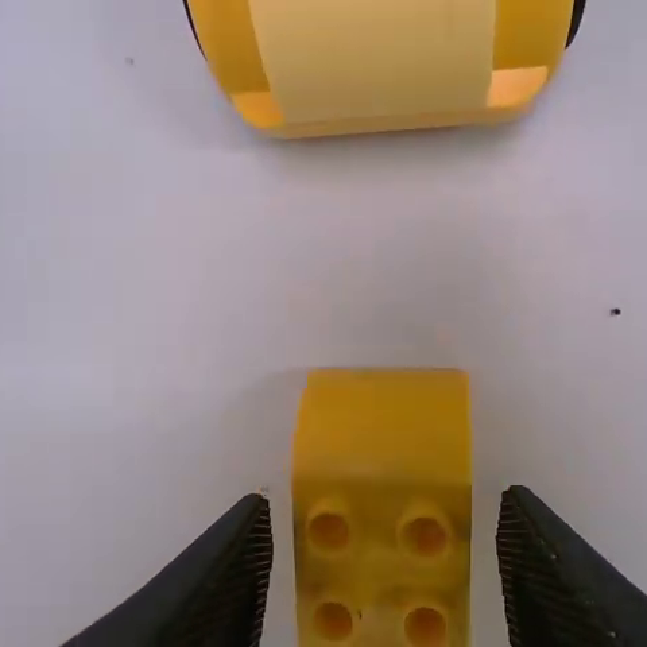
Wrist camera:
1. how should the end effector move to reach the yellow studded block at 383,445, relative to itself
0.000 m to the left, 0.016 m up and 0.001 m forward
